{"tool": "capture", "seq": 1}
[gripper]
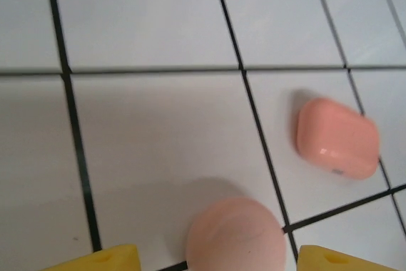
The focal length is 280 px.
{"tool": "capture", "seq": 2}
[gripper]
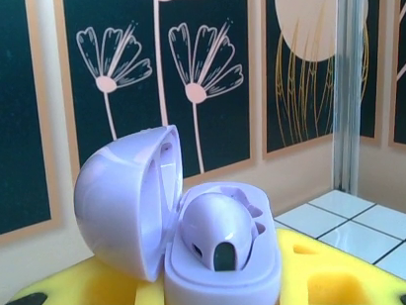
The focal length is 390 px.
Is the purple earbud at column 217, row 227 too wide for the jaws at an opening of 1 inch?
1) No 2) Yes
1
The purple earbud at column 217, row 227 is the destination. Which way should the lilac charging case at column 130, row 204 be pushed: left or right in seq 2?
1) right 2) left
1
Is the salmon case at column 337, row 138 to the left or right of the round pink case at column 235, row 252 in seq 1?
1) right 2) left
1
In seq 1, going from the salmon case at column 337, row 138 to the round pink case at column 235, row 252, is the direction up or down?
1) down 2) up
1
